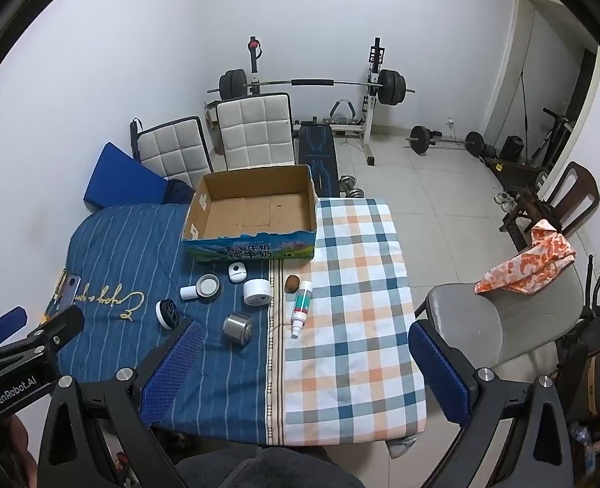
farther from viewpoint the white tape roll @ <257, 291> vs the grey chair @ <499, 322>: grey chair
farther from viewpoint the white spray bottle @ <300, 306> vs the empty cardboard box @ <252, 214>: empty cardboard box
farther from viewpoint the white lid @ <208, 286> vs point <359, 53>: point <359, 53>
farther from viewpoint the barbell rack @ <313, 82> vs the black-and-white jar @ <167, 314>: barbell rack
